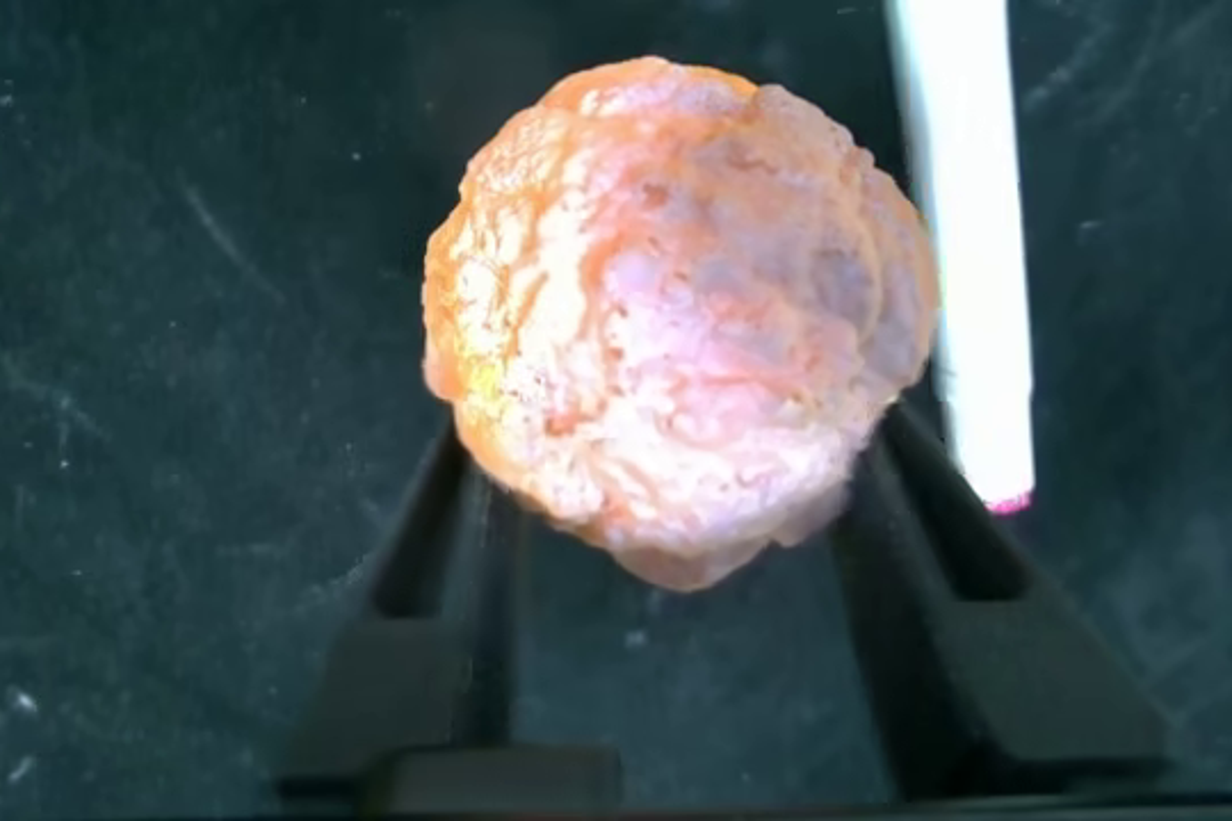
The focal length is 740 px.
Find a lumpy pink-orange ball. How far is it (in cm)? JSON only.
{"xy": [681, 293], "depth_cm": 7.2}
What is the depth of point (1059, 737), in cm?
6.3
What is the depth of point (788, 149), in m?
0.09
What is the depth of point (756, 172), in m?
0.08
